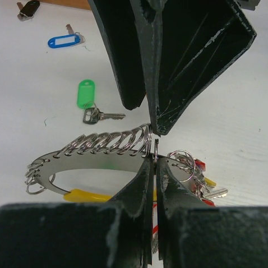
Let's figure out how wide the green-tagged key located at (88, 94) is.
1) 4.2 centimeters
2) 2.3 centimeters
2) 2.3 centimeters
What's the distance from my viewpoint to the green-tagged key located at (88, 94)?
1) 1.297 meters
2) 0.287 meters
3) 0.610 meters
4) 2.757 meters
2) 0.287 meters
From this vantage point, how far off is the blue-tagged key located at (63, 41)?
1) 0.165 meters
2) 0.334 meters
2) 0.334 meters
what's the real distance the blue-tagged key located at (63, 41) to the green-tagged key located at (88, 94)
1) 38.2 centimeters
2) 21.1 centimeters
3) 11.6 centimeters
3) 11.6 centimeters
